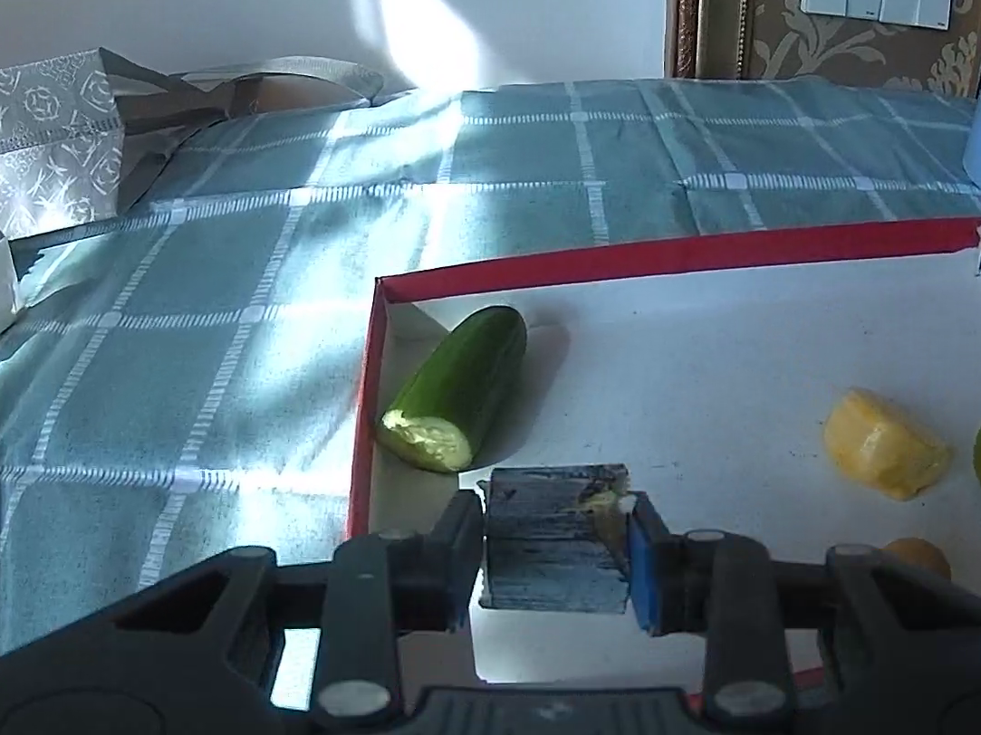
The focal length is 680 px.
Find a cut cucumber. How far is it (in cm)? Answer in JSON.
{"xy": [456, 391], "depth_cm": 23.1}
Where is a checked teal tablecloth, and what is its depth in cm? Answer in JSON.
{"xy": [212, 310], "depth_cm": 32.0}
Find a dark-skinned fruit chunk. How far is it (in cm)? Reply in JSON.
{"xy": [552, 536], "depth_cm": 13.0}
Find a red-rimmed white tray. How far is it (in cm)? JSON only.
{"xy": [665, 260], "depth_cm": 29.4}
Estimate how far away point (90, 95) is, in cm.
35.0
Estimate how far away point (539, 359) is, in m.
0.283
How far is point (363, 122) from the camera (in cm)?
48.2
